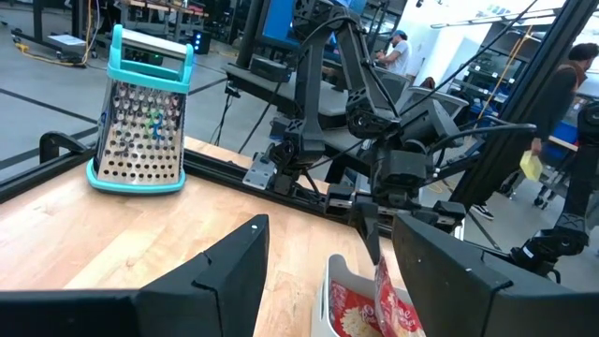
<question>The spot at [125, 194]: how much farther than the spot at [339, 275]?</question>
<answer>Just about 0.3 feet.</answer>
<question>The spot at [476, 35]: how much farther than the box grater @ [141, 116]?</question>
<answer>Just about 11.1 feet.</answer>
<question>The spot at [28, 126]: how much farther than the spot at [266, 78]?</question>
<answer>Just about 3.3 feet.</answer>
<question>The spot at [81, 33]: how much farther than the spot at [33, 98]?</question>
<answer>Just about 4.6 feet.</answer>
<question>Estimate the true distance between the spot at [33, 98] and the box grater @ [141, 116].</question>
<answer>Looks like 9.1 feet.</answer>
<question>Estimate, in the real 3D scene, the distance from the spot at [339, 275] to the spot at [28, 126].</question>
<answer>About 8.4 feet apart.</answer>
<question>Compute the norm of the vector from the spot at [266, 78] to the spot at [476, 35].</question>
<answer>12.9 feet or so.</answer>
